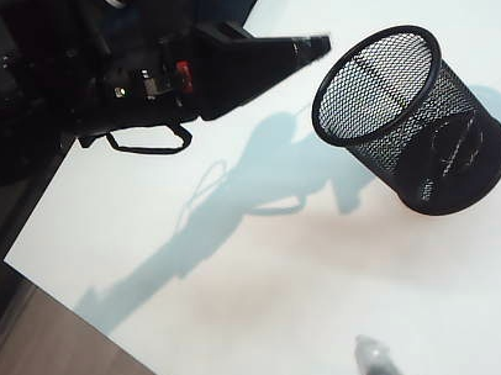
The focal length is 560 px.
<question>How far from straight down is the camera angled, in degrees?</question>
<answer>~56 degrees</answer>
